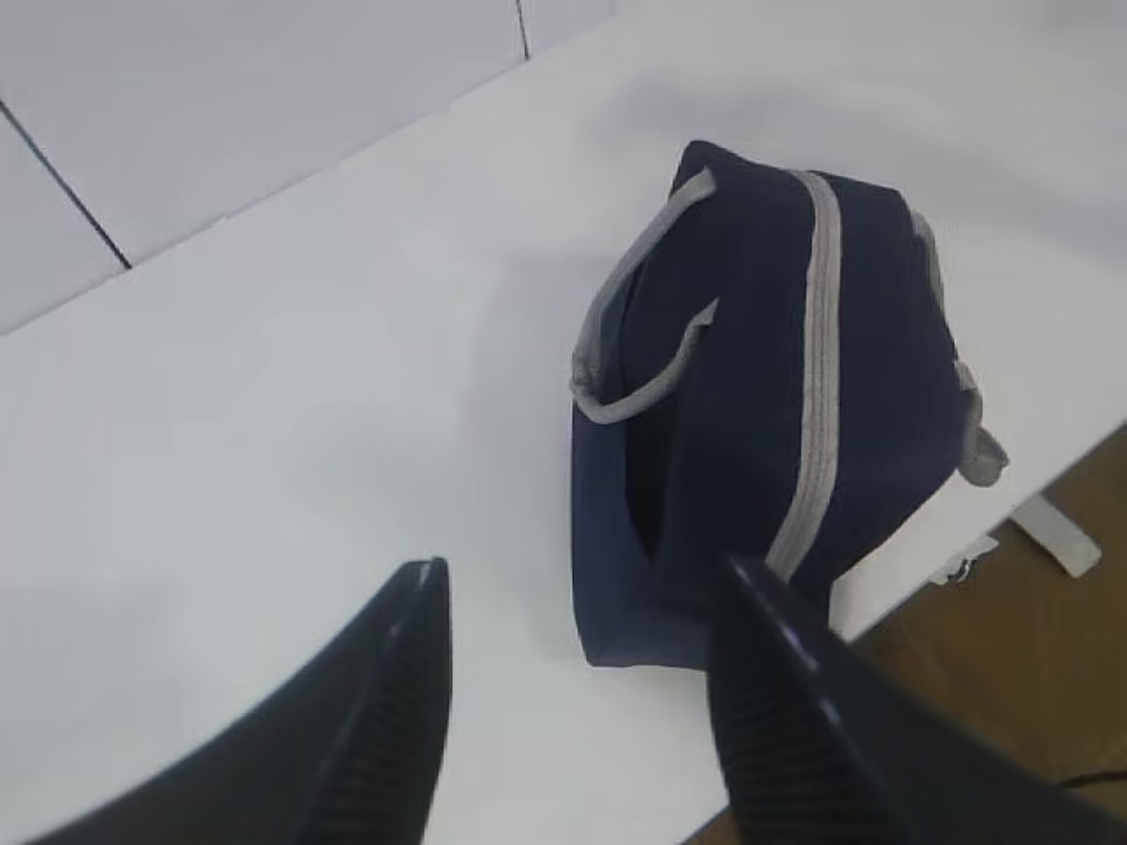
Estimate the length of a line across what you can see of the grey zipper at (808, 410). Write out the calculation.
Real size ≈ 18.4 cm
Opposite edges: (798, 565), (825, 180)
Size in pixels = √((825 - 798)² + (565 - 180)²) = 386 px
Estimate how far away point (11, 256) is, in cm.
63.0
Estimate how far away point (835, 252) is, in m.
0.391
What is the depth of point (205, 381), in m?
0.628
